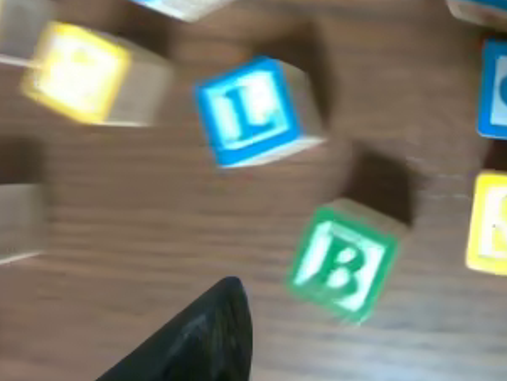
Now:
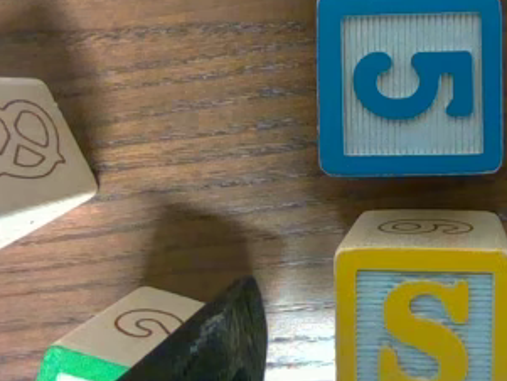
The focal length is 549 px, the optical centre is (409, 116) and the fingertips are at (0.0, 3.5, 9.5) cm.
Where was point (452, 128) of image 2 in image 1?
out of view
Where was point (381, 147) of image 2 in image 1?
out of view
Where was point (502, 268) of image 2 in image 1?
out of view
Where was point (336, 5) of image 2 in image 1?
[495, 48]
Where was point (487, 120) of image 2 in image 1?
out of view
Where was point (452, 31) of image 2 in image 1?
out of view
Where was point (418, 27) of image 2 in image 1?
out of view
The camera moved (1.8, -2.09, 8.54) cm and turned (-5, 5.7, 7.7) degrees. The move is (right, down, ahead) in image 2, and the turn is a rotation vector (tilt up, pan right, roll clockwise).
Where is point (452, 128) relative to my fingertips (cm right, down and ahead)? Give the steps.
Same point in image 1: out of view, so can't triangulate
Depth by eye ~ 8.8 cm
Right of the camera = (x - centre x) * depth / focal length = (452 - 409) * 8.8 / 549 = 0.7 cm
Down from the camera = (y - centre y) * depth / focal length = (128 - 116) * 8.8 / 549 = 0.2 cm
Offset = (right, down, depth) - fingertips = (0.7, 0.2, 8.8) - (0.0, 3.5, 9.5) = (0.7, -3.3, -0.7) cm
Would the fingertips close on that exact spot? no
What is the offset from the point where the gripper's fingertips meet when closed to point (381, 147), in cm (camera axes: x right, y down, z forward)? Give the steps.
Same point in image 1: out of view, so can't triangulate
Depth by eye ~ 8.9 cm
Right of the camera = (x - centre x) * depth / focal length = (381 - 409) * 8.9 / 549 = -0.5 cm
Down from the camera = (y - centre y) * depth / focal length = (147 - 116) * 8.9 / 549 = 0.5 cm
Offset = (right, down, depth) - fingertips = (-0.5, 0.5, 8.9) - (0.0, 3.5, 9.5) = (-0.5, -3.0, -0.6) cm
Would the fingertips close on that exact spot? no
